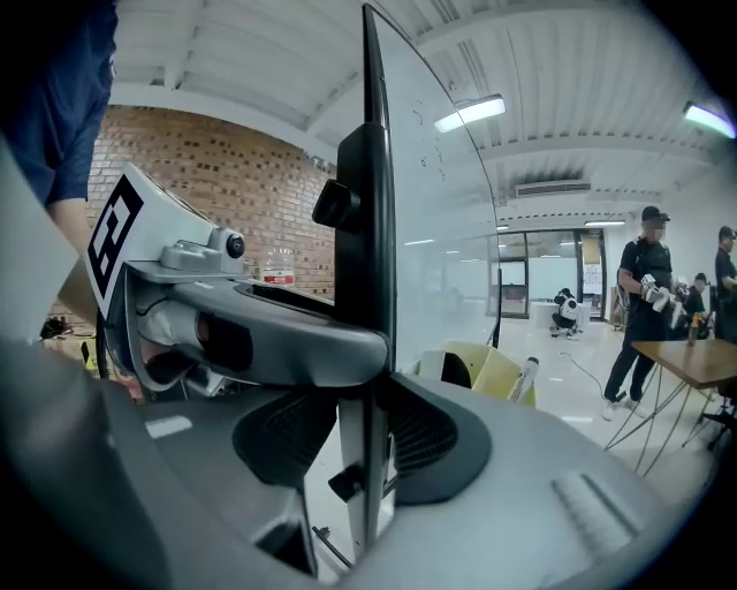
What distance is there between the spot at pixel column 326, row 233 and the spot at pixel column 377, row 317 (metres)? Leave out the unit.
1.624
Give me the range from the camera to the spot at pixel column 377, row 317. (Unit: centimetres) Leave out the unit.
8.3
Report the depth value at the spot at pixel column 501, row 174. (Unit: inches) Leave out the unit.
75.9
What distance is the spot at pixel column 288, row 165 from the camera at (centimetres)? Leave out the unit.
120.2
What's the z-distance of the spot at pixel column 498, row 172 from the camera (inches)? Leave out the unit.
74.5
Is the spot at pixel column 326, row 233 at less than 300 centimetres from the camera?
yes
